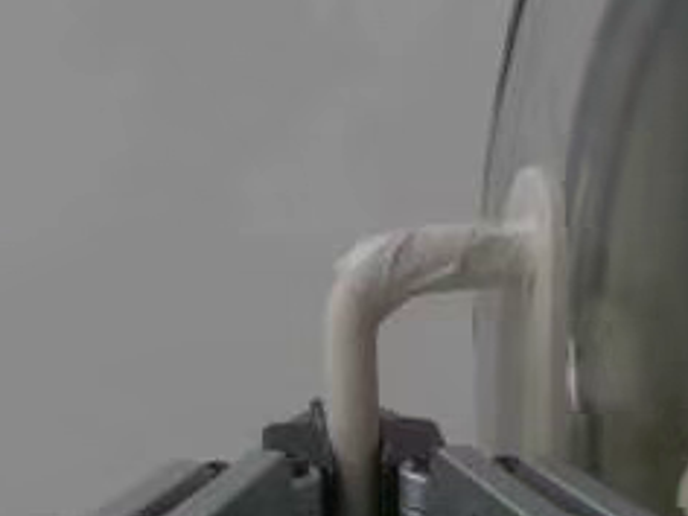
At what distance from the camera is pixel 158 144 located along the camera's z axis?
1.540 feet

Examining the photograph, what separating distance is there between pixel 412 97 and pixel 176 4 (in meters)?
0.127

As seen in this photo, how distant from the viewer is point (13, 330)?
462mm

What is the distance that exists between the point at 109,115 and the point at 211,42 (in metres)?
0.062

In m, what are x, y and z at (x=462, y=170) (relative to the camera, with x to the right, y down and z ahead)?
(0.059, -0.045, 0.488)

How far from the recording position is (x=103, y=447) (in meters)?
0.470

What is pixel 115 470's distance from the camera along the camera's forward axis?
471mm

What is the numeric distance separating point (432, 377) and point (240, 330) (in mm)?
99

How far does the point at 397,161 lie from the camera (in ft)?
1.589

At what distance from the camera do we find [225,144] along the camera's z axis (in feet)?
1.553

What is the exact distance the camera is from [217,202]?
18.65 inches

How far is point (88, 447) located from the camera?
46.9 cm

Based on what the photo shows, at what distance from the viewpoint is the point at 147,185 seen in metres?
0.469

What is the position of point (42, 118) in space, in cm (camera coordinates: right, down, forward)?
(-14.9, -6.9, 46.1)

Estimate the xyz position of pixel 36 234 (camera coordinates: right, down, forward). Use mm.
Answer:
(-151, -12, 462)
